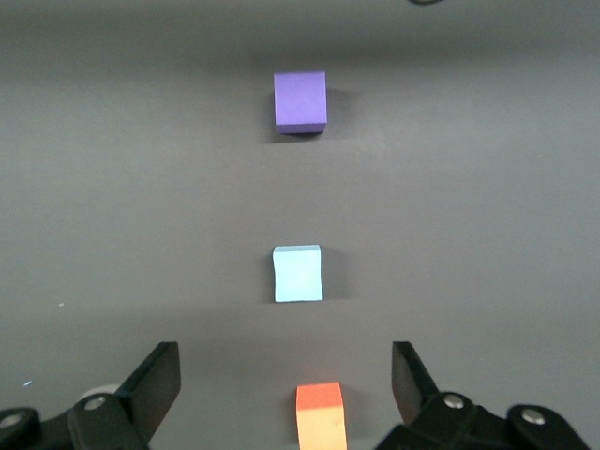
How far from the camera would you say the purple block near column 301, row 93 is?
43.0 cm.
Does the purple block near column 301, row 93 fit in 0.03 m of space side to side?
Nope.
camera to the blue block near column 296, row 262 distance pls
44.0 cm.
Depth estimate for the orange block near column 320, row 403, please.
46.9 cm.
